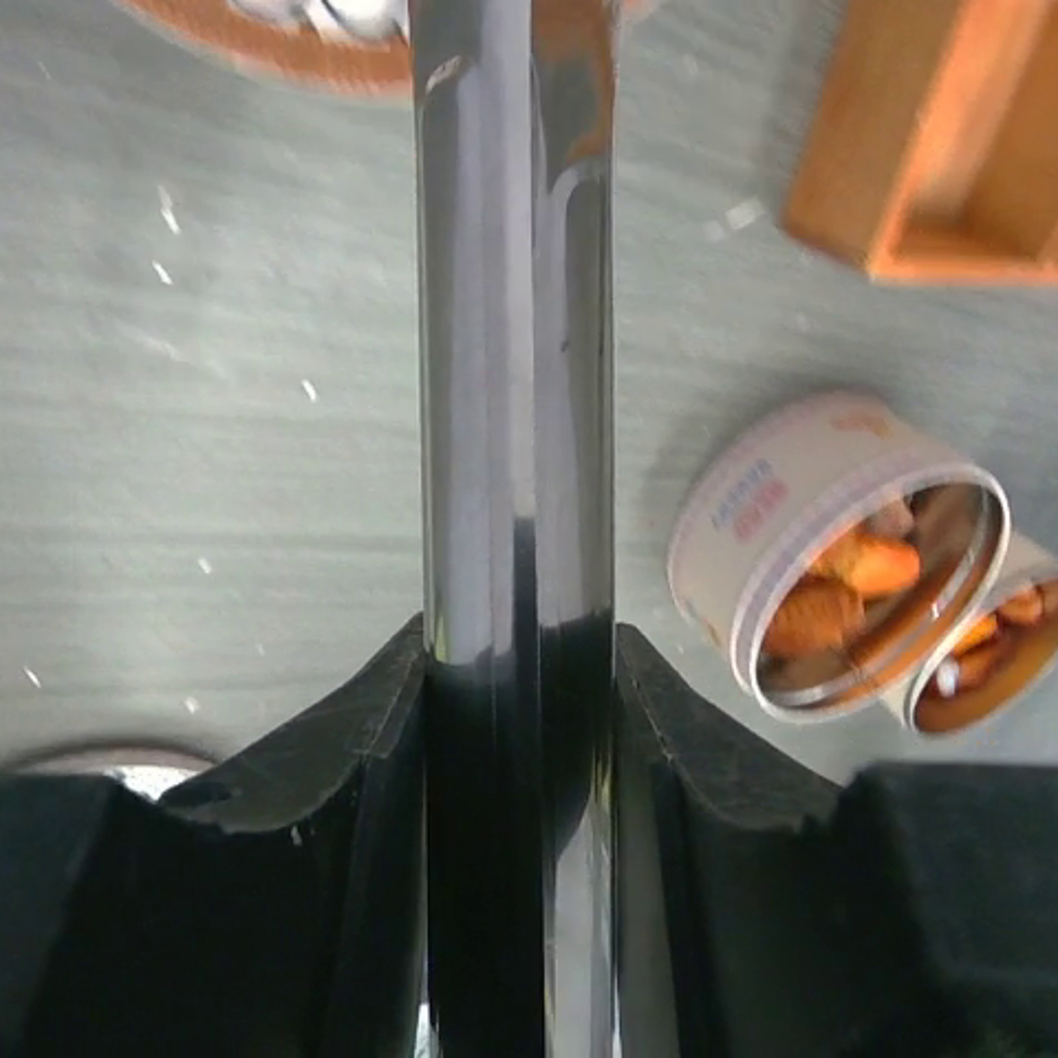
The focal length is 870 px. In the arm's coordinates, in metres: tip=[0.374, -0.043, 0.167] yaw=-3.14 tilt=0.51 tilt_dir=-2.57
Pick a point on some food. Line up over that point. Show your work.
Food: pixel (818, 616)
Spot straight below the gripper: (311, 322)
Offset right in the image ≈ 0.198 m
Offset up in the image ≈ -0.152 m
Image right, in the arm's axes = (cos(yaw), sin(yaw)) = (cos(-3.14), sin(-3.14)) = (-1.000, -0.002)
Image up, in the arm's axes = (-sin(yaw), cos(yaw)) = (0.002, -1.000)
Move = offset right × image right + offset up × image up = 0.198 × (-1.000, -0.002) + (-0.152) × (0.002, -1.000) = (-0.198, 0.152) m
New position = tip + move = (0.374, -0.043) + (-0.198, 0.152) = (0.176, 0.109) m
Distance to move = √((-0.198)² + 0.152²) = 0.250 m
Already lined up (within 0.02 m)? 0.250 ≥ 0.02, so no
